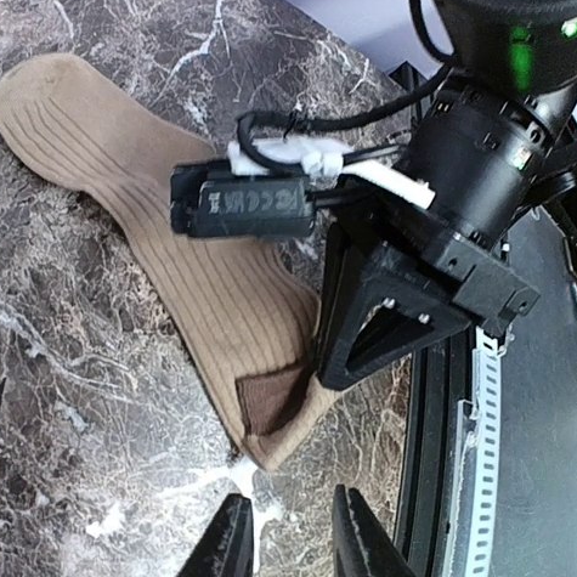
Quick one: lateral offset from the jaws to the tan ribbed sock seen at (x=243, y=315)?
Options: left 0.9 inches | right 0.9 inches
left 0.9 inches
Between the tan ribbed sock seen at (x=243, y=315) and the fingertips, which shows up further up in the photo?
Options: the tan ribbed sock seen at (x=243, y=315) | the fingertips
the tan ribbed sock seen at (x=243, y=315)
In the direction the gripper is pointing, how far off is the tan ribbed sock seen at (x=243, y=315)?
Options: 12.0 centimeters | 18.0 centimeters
12.0 centimeters
